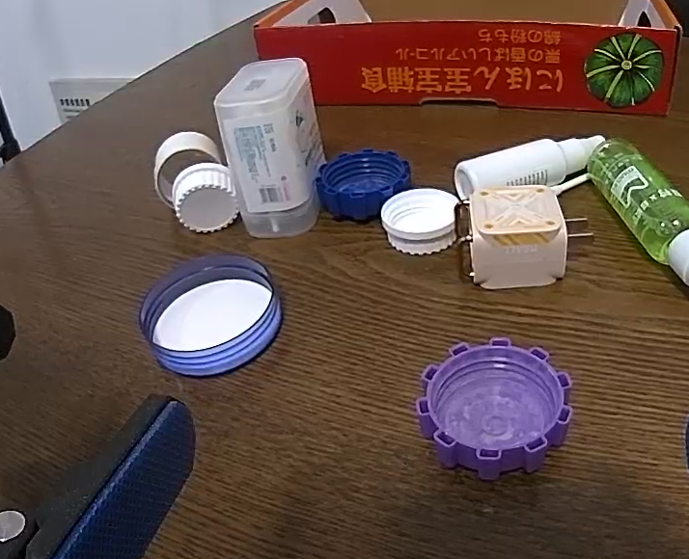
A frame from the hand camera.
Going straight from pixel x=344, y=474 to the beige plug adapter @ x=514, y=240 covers 12.1 cm.
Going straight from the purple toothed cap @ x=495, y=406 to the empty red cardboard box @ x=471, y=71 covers 28.3 cm.
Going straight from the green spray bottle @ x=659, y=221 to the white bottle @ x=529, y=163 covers 8.2 cm.
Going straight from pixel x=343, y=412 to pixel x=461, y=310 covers 7.2 cm.
